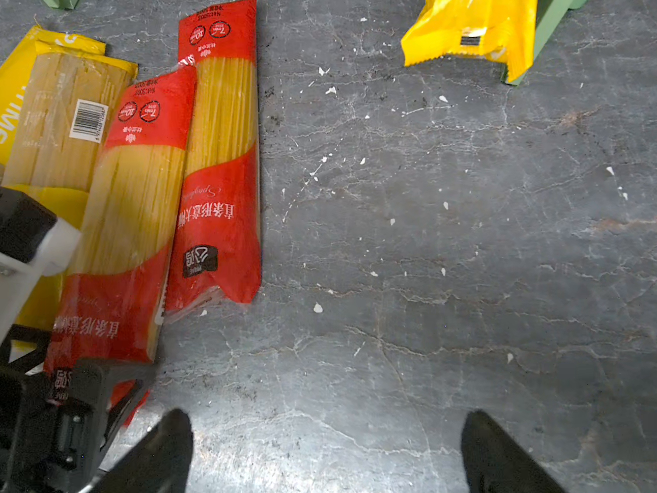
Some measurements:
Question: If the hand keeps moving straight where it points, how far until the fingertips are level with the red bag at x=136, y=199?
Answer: 20.2 centimeters

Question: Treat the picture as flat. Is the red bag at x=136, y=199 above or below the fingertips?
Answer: above

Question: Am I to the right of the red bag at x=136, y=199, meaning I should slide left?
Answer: yes

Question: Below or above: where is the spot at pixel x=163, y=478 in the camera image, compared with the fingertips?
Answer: below

